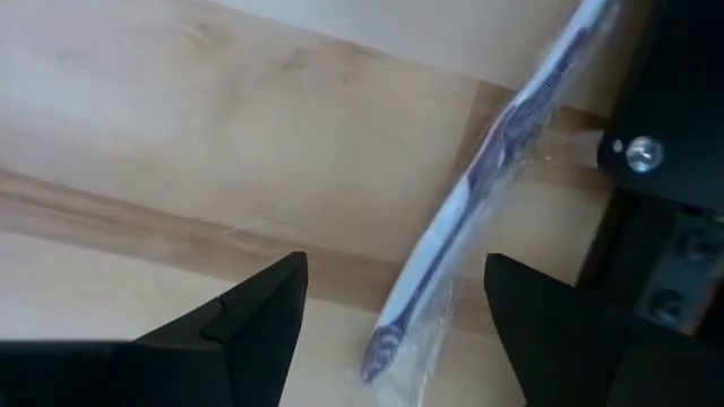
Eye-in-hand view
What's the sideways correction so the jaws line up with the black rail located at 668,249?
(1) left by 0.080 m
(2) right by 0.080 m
(2) right by 0.080 m
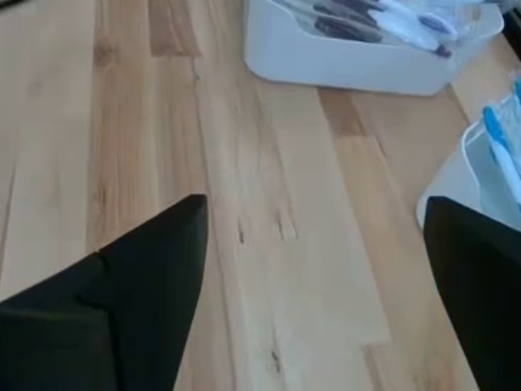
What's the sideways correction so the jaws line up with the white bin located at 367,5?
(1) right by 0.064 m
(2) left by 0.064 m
(1) right by 0.064 m
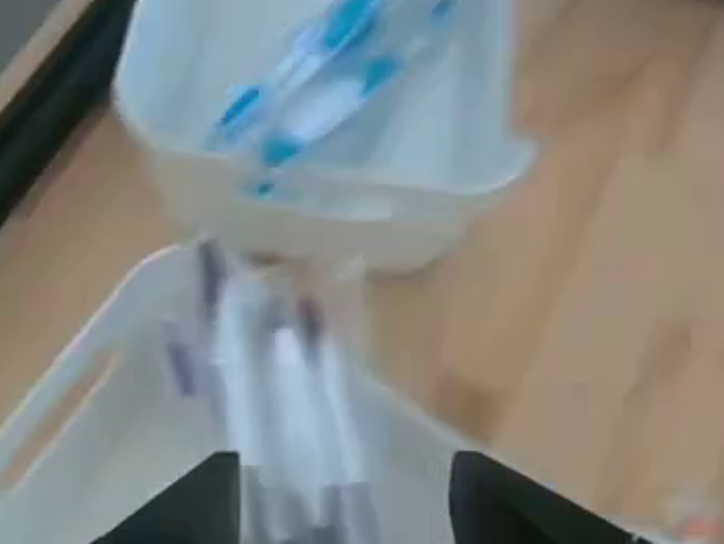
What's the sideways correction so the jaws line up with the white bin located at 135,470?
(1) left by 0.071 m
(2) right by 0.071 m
(1) left by 0.071 m
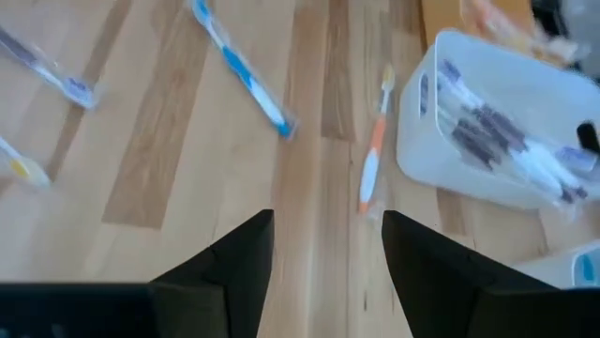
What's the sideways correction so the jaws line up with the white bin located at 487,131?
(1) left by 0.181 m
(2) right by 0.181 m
(2) right by 0.181 m
